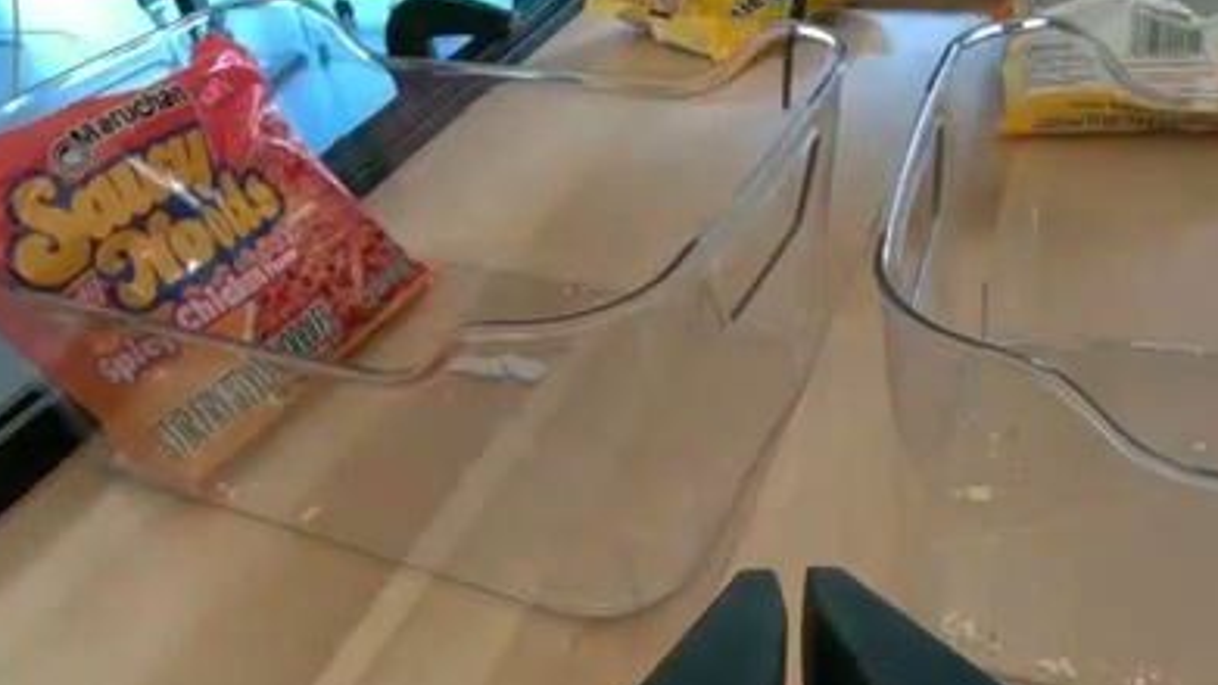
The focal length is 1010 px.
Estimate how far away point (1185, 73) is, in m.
0.417
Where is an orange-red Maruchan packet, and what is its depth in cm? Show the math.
Pixel: (154, 207)
Edges: (21, 350), (287, 129)
Apparent size = sqrt((287 - 21)^2 + (350 - 129)^2) = 346 px
Physical size ≈ 11.5 cm
Depth = focal length * physical size / apparent size = 1010 * 11.5 / 346 = 33.6 cm
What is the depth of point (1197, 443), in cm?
30.7
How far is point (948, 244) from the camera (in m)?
0.404
